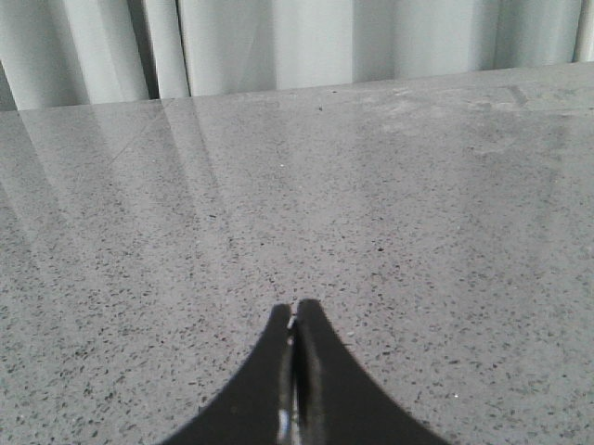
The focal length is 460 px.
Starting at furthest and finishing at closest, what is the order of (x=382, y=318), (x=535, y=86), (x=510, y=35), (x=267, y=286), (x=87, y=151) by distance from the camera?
(x=510, y=35) → (x=535, y=86) → (x=87, y=151) → (x=267, y=286) → (x=382, y=318)

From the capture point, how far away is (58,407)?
0.194 meters

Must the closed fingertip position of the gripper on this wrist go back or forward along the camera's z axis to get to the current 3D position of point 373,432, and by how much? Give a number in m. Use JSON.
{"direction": "back", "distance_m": 0.054}

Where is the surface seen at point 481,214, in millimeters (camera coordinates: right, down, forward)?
(122, 2, 299)

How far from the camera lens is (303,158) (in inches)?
16.27

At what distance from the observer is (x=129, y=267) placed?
282mm

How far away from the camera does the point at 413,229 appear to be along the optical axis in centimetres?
29.1

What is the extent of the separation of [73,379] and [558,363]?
209 millimetres

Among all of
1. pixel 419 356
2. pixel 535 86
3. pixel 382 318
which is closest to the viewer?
pixel 419 356

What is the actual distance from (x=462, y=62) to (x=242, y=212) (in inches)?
17.71

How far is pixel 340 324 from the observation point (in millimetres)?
222

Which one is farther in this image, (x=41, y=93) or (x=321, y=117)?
(x=41, y=93)

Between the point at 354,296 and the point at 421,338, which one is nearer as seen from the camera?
the point at 421,338

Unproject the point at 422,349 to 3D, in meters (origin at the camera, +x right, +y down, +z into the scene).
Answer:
(0.057, 0.061, 0.204)

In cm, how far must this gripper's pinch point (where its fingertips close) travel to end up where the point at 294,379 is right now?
2.8

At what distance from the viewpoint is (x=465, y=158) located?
0.380m

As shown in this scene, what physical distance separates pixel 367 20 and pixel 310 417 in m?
0.607

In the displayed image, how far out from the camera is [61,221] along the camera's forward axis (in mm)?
346

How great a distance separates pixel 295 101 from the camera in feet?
1.925

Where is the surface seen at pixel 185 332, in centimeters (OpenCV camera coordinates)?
(-5.4, 6.0, 22.7)

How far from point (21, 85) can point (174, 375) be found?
24.31 inches

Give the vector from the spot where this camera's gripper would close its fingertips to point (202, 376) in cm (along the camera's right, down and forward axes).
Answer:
(-4.3, 4.1, 8.5)

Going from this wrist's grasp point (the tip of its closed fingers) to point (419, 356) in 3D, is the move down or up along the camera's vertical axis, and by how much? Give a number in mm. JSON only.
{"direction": "down", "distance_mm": 31}

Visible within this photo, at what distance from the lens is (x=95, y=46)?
0.625 m

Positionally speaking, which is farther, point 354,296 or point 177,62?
point 177,62

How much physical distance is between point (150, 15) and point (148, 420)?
55.3cm

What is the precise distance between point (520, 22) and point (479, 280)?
51.4 centimetres
